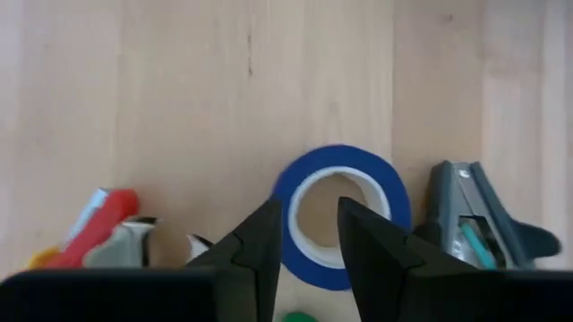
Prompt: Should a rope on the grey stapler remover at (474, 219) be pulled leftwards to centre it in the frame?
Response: yes

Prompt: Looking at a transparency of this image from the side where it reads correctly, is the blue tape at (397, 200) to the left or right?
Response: right

